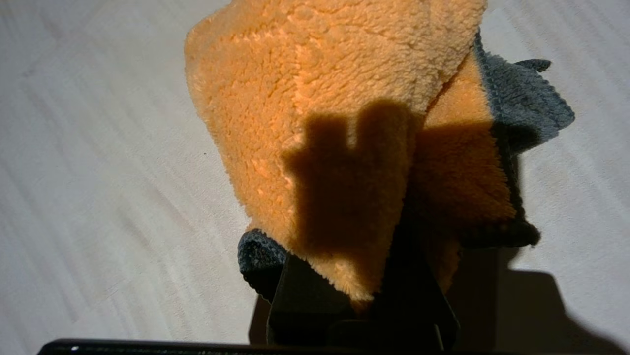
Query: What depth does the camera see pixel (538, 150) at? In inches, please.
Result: About 4.7in.
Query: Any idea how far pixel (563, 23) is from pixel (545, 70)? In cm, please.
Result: About 1.8cm.
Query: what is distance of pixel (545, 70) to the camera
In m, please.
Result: About 0.120m.
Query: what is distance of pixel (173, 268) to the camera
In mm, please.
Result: About 149mm.
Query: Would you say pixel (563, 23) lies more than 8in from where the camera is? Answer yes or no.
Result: No.
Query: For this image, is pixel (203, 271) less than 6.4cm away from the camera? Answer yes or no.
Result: No.
